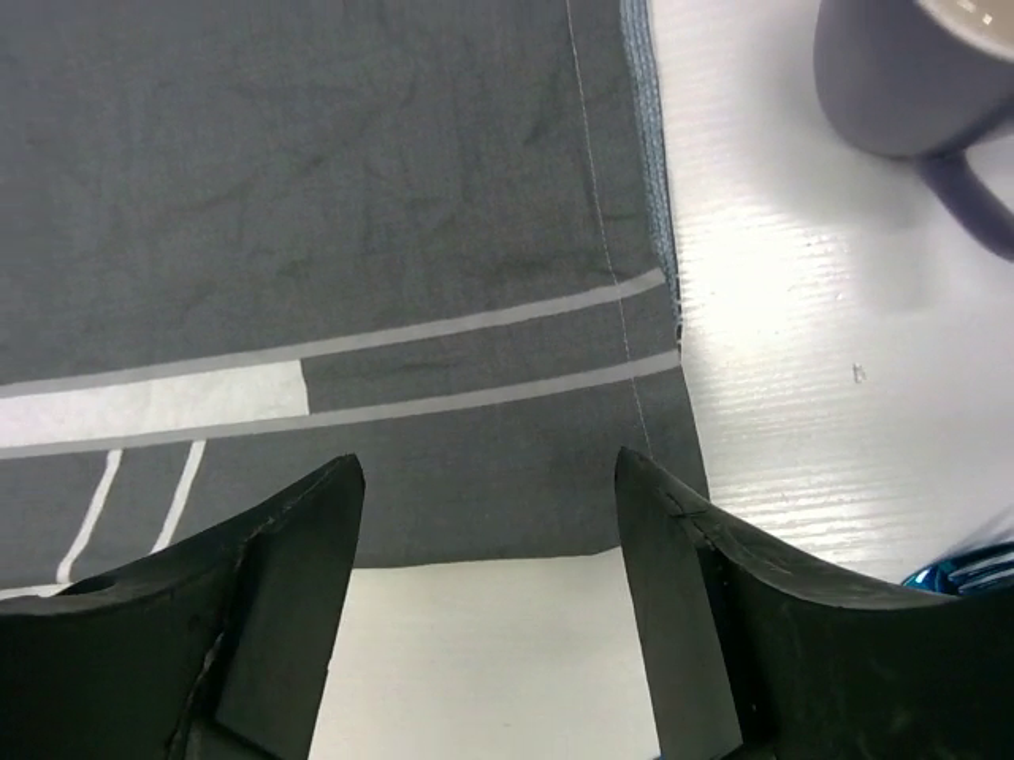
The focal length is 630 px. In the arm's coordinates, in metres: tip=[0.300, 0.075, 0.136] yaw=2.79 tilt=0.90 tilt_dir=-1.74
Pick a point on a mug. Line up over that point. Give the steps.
Mug: at (913, 72)
Spot straight below the gripper: (558, 433)
Gap right in the picture: about 0.103 m
Gap up in the picture: about 0.094 m
Picture right, in the arm's axes = (cos(yaw), sin(yaw)) = (cos(2.79), sin(2.79)) = (-0.939, 0.344)
Picture up, in the arm's axes = (-sin(yaw), cos(yaw)) = (-0.344, -0.939)
Move = gap right * picture right + gap up * picture up = 0.103 * (-0.939, 0.344) + 0.094 * (-0.344, -0.939) = (-0.129, -0.053) m
Goal = tip + move = (0.300, 0.075) + (-0.129, -0.053) = (0.171, 0.022) m
Length of the move = sqrt((-0.129)^2 + (-0.053)^2) = 0.139 m
Lined up before moving (within 0.02 m)? 0.139 >= 0.02, so no
